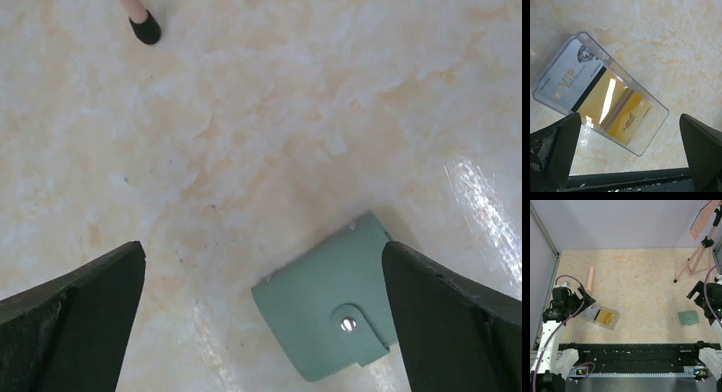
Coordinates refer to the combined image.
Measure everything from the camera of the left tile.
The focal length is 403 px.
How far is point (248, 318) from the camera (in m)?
0.307
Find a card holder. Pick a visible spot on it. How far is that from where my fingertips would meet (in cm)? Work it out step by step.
Where the fingertips would meet: pixel (262, 247), depth ≈ 14.9 cm
Card holder: pixel (328, 309), depth ≈ 27.4 cm
Forward = object depth − fingertip depth = 27.4 − 14.9 = 12.5 cm
Right of the fingertips ≈ 4.1 cm
Down from the fingertips ≈ 6.0 cm
Total distance = √(forward² + right² + down²) = √(12.5² + 4.1² + 6.0²) = 14.5 cm
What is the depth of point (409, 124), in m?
0.274
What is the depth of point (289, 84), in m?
0.299
